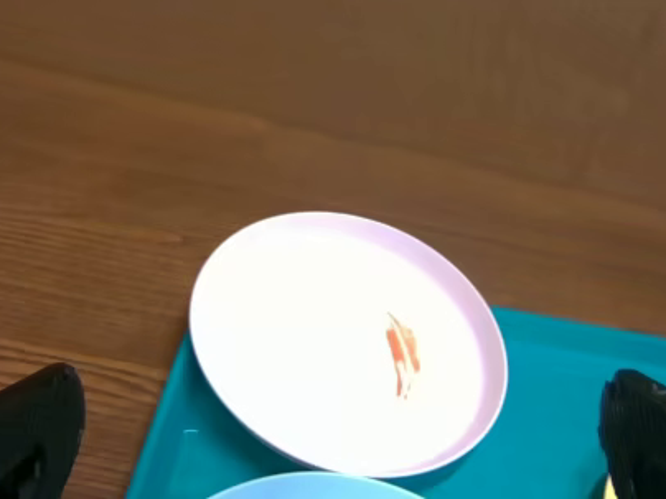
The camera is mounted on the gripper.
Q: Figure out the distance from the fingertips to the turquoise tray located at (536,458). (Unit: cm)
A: 24.6 cm.
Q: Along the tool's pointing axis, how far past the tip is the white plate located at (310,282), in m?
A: 0.221 m.
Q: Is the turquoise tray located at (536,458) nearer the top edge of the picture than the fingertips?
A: No.
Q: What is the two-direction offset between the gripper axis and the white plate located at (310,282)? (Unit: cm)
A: Left: 2.2 cm / down: 12.8 cm.
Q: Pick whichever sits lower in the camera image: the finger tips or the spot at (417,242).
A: The finger tips.
